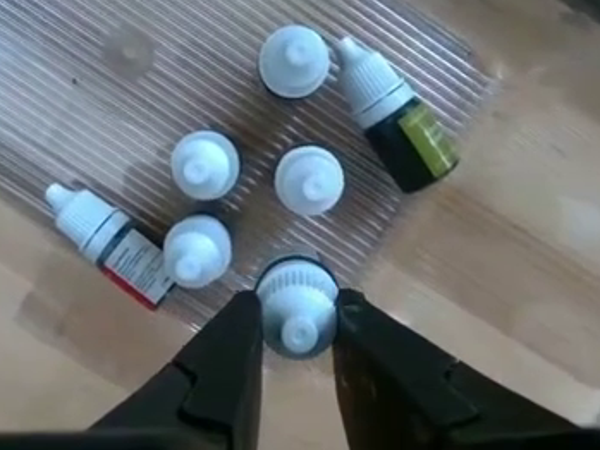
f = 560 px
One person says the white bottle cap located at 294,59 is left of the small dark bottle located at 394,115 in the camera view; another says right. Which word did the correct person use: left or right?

left

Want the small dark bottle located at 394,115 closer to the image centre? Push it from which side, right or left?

right

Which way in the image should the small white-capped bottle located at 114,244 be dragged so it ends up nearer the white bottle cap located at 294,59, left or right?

right

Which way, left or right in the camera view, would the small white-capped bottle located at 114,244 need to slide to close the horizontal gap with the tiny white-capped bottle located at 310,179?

right

